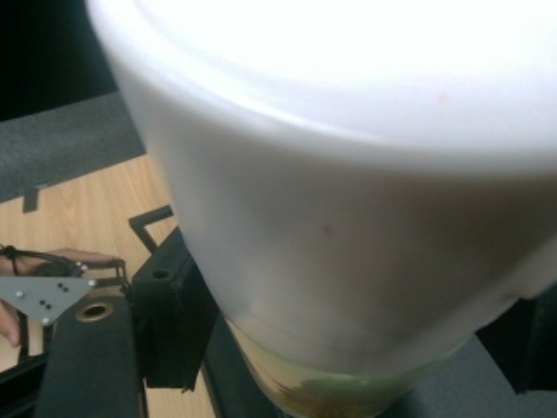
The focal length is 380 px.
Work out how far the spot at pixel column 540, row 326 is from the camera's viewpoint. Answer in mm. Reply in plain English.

The z-distance from the camera to the spot at pixel column 540, row 326 is 71 mm.

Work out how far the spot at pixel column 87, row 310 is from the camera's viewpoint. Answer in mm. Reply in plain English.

The z-distance from the camera to the spot at pixel column 87, row 310 is 71 mm.

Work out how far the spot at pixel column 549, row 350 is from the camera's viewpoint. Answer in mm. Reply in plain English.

The z-distance from the camera to the spot at pixel column 549, row 350 is 72 mm.

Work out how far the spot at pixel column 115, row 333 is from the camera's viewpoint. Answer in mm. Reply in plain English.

The z-distance from the camera to the spot at pixel column 115, row 333 is 66 mm.

